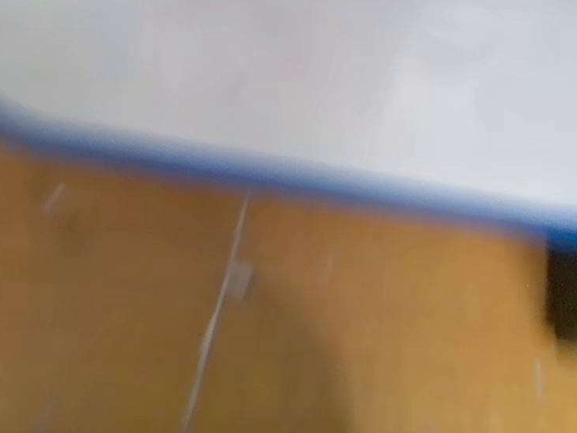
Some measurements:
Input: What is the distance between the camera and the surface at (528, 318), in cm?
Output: Roughly 13.4 cm from the viewpoint.
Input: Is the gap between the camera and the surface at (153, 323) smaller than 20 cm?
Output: yes
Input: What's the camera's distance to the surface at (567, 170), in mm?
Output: Its depth is about 105 mm.
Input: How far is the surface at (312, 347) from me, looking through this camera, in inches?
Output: Approximately 4.6 in.
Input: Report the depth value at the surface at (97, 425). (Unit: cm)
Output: The depth is 10.2 cm.
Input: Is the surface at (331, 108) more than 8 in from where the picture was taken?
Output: no
